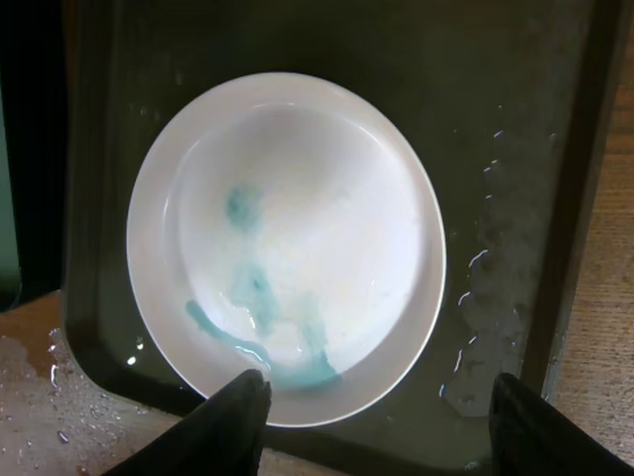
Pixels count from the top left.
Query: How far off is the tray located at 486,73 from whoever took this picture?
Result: about 21.1 centimetres
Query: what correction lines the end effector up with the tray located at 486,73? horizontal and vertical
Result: 5.4 centimetres right, then 5.7 centimetres up
